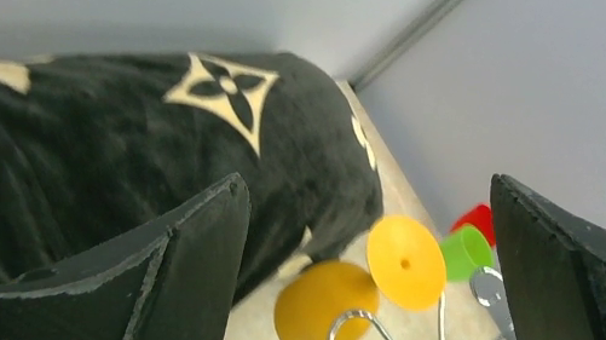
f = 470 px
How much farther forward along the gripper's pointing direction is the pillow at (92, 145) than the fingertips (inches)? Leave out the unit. 6
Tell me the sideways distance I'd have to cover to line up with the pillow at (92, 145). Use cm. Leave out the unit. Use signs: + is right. -23
